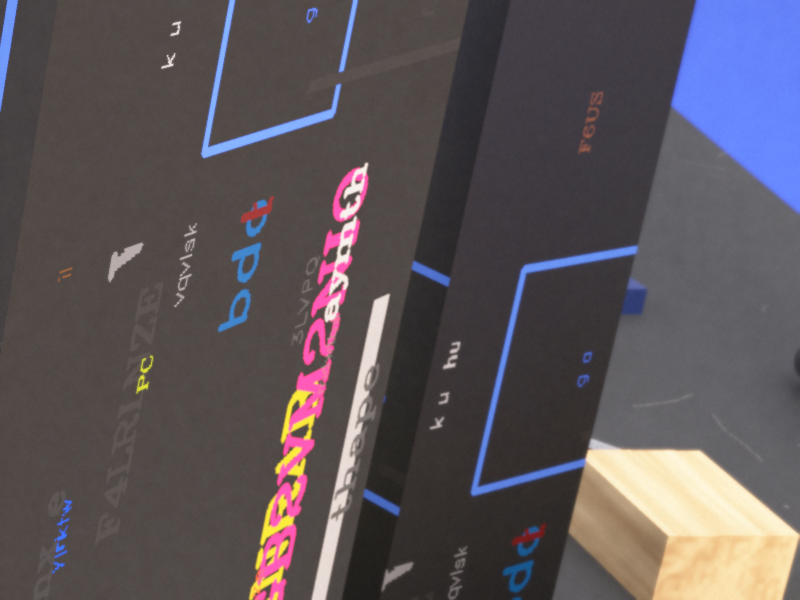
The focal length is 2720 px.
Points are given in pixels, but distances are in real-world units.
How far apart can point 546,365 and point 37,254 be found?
225mm

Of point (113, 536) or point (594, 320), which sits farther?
point (594, 320)

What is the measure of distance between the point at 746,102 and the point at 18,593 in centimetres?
362.7

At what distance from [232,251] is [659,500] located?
0.927ft

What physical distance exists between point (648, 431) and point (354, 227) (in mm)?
341

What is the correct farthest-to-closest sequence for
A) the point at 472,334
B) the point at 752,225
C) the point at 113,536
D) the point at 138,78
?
1. the point at 752,225
2. the point at 472,334
3. the point at 113,536
4. the point at 138,78

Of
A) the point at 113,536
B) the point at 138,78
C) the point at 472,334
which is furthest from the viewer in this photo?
the point at 472,334

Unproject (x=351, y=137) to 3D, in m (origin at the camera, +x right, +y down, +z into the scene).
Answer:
(-0.009, -0.029, 0.487)

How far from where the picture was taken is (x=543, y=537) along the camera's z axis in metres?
0.64

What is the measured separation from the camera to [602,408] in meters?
0.84

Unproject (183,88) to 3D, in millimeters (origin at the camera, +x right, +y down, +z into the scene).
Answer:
(-34, -33, 426)

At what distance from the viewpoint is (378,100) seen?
49.3 cm

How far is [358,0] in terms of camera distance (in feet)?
1.55

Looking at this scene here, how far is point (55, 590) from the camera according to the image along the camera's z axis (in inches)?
17.39

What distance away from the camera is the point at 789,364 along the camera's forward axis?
915 millimetres

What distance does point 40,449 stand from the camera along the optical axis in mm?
422

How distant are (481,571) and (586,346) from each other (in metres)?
0.06

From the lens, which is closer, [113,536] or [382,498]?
[113,536]

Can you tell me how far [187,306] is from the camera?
45.1 cm

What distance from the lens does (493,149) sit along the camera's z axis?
1.851 feet

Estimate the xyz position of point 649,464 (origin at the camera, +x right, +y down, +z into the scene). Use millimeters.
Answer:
(68, 45, 741)

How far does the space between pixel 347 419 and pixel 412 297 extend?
5.6cm
